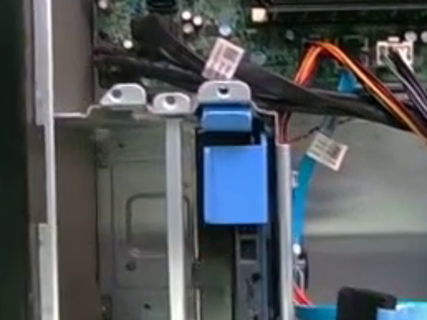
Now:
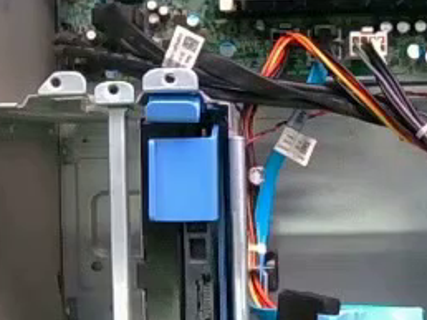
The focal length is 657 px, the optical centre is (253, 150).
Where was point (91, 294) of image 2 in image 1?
[126, 292]
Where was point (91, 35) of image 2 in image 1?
[128, 44]
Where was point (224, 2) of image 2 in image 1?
[256, 13]
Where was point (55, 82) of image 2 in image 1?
[116, 93]
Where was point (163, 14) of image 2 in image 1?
[196, 23]
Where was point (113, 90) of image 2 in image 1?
[170, 101]
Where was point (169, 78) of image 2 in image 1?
[222, 90]
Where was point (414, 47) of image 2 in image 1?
out of view
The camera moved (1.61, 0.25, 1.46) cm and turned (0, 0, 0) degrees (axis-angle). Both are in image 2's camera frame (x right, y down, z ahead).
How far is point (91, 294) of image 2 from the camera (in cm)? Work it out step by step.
In image 1: (126, 292)
Lens distortion: small
Corrected for the turn = (126, 292) rotated by (0, 0, 0) degrees = (126, 292)
Parallax in x = 126 - 91 = 35 px
Pixels from centre = 126 - 253 = -127 px
Depth = (focal length * move right - pixels from centre * move ahead) / parallax = (657 * 1.61 - (-127) * 1.46) / 35 = (1057.77 - (-185.42)) / 35 = 1243.19 / 35 = 35.5 cm
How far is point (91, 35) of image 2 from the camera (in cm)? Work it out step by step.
In image 1: (128, 44)
Lens distortion: small
Corrected for the turn = (128, 44) rotated by (0, 0, 0) degrees = (128, 44)
Parallax in x = 128 - 91 = 37 px
Pixels from centre = 128 - 253 = -125 px
Depth = (focal length * move right - pixels from centre * move ahead) / parallax = (657 * 1.61 - (-125) * 1.46) / 37 = (1057.77 - (-182.5)) / 37 = 1240.27 / 37 = 33.5 cm
